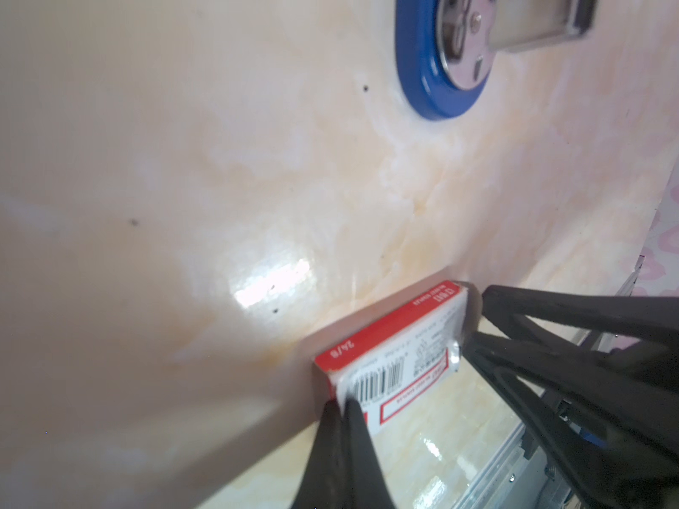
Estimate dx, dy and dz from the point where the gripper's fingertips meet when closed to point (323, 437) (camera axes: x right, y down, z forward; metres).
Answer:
(-0.004, -0.005, -0.019)

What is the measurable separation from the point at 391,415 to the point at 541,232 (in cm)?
14.2

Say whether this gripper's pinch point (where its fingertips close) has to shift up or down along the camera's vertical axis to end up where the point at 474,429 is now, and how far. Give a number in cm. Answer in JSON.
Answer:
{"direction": "down", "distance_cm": 7.0}

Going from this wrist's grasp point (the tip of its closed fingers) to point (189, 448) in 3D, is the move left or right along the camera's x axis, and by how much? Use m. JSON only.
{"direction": "left", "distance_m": 0.038}

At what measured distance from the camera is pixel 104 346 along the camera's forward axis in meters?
0.06

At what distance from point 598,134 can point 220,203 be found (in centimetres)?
23.5

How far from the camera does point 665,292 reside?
50.4cm

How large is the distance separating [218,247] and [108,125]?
27mm

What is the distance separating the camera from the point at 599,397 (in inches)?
3.44

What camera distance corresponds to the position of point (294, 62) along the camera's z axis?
0.198ft

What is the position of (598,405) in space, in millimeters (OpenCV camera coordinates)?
(80, 44, 88)

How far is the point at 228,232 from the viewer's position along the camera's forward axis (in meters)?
0.06

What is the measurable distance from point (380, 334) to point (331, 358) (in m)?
0.02

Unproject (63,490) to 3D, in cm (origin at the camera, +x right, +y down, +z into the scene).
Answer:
(-5.6, 4.5, 5.8)

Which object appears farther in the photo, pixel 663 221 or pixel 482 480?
pixel 663 221

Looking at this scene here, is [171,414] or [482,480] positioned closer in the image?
[171,414]

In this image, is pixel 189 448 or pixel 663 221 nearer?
pixel 189 448

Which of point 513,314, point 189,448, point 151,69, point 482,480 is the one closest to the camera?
point 151,69

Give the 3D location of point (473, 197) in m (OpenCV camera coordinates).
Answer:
(0.055, -0.022, 0.117)

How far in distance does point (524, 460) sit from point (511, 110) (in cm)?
39.0

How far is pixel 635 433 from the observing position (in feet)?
0.27

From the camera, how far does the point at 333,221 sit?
7.9cm

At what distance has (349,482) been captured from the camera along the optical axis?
2.55 inches

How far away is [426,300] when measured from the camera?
0.361ft

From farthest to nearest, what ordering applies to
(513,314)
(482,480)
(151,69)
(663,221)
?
(663,221) > (482,480) > (513,314) > (151,69)

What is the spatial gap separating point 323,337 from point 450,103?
0.245 feet

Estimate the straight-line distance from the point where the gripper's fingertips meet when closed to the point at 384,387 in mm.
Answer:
18
